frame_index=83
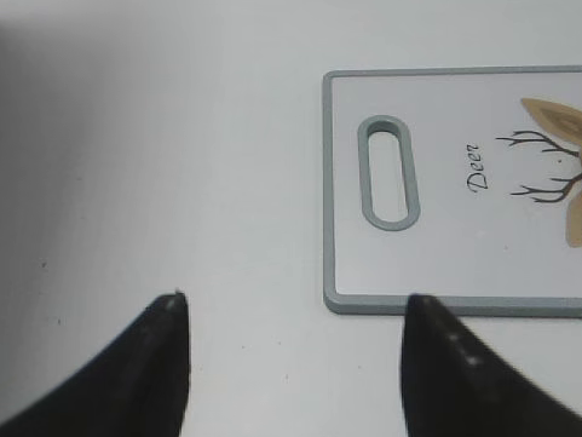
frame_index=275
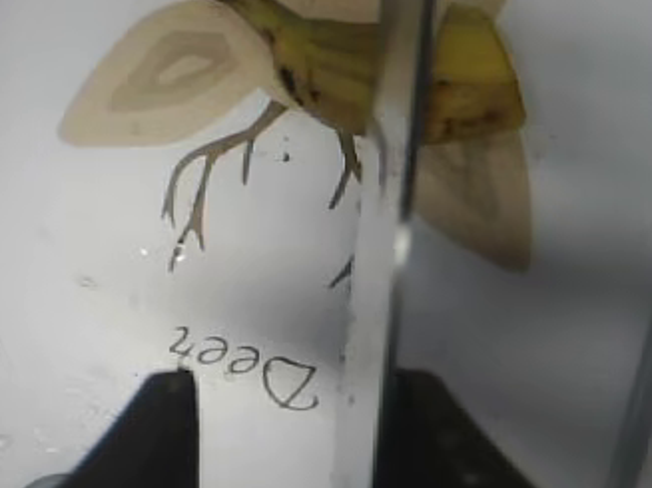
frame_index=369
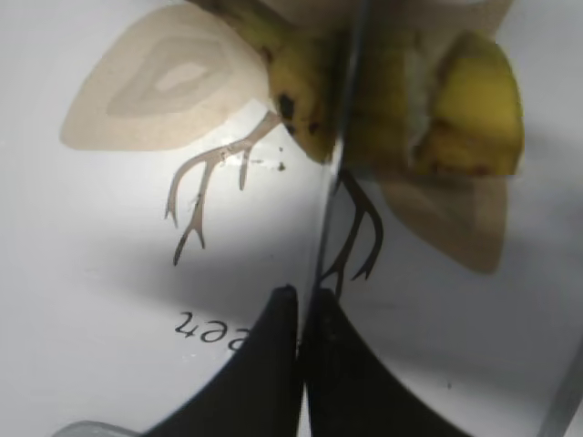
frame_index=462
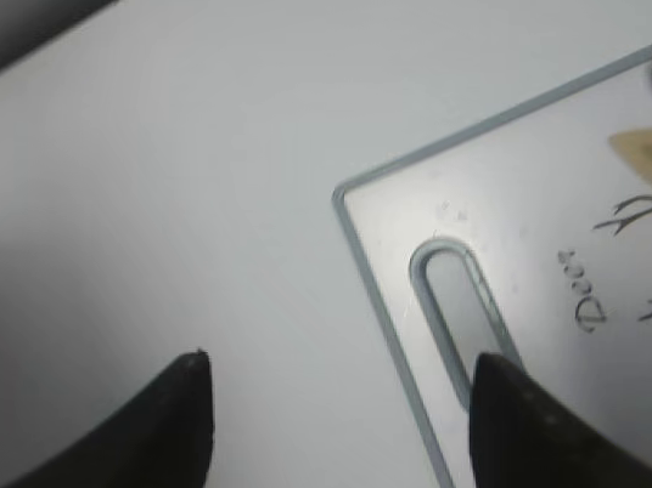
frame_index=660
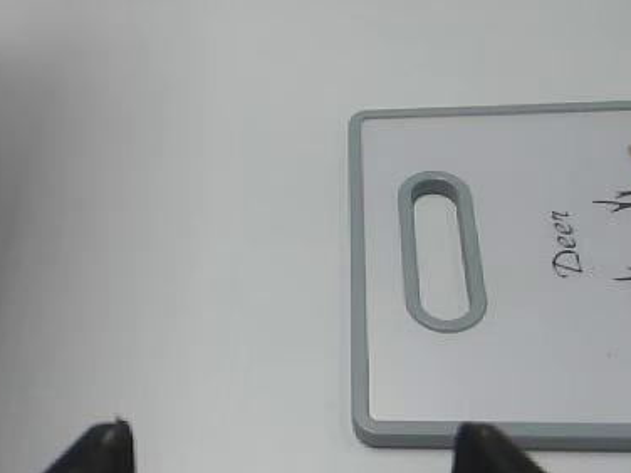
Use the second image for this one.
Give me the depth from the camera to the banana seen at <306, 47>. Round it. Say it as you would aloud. twenty-five centimetres
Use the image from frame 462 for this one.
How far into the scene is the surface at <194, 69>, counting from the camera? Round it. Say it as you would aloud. forty-three centimetres
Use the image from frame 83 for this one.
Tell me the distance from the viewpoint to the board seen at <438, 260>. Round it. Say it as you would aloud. thirty-nine centimetres
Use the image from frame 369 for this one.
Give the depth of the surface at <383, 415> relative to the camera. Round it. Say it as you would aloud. seven centimetres
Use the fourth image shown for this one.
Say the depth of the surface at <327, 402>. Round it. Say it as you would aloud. thirty-seven centimetres
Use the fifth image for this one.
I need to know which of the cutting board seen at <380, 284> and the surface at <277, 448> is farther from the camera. the cutting board seen at <380, 284>
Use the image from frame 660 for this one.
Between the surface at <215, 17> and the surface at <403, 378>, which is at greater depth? the surface at <215, 17>
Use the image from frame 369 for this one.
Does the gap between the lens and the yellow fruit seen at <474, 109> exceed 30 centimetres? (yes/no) no
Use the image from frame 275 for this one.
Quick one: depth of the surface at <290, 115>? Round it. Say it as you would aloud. twenty-eight centimetres
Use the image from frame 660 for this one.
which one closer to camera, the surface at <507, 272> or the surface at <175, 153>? the surface at <507, 272>
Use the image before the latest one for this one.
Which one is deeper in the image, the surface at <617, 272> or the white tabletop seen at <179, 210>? the white tabletop seen at <179, 210>
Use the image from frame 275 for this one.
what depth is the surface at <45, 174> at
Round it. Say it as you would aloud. twenty-eight centimetres
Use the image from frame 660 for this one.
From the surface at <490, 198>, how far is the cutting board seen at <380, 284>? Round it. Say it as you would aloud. nine centimetres
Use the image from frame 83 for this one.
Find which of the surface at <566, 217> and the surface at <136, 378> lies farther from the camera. the surface at <566, 217>
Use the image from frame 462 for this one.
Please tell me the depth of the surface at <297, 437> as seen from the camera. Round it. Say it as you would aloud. thirty-seven centimetres
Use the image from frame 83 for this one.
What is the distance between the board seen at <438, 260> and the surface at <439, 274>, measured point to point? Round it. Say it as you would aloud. one centimetre
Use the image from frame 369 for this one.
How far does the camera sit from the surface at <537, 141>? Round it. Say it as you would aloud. thirteen centimetres
